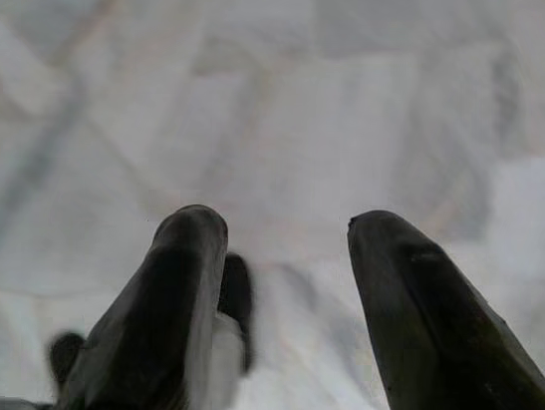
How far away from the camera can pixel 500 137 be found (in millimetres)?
654

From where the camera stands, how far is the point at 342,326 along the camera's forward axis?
631mm

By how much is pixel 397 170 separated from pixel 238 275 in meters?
0.302

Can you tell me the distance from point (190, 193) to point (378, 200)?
298mm

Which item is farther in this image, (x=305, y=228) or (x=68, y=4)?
(x=68, y=4)

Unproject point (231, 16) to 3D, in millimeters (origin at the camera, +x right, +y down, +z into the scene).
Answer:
(-80, -366, 778)

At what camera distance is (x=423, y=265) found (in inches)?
2.72

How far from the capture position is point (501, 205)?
0.636 metres

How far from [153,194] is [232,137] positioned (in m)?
0.157

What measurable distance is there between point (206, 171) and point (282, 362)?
12.76 inches

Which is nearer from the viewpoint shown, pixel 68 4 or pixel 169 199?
pixel 169 199

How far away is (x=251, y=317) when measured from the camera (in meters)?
0.633

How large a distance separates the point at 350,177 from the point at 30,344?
0.574 meters

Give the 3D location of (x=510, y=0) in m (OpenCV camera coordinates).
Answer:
(0.480, -0.412, 0.802)

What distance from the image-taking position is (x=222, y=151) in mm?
652

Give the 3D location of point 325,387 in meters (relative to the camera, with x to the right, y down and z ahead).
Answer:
(0.082, 0.284, 0.628)

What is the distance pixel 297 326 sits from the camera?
631 millimetres

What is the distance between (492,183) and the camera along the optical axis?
0.638 metres

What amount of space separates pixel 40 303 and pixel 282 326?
0.389 metres

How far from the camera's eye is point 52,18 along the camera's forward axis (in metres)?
0.840
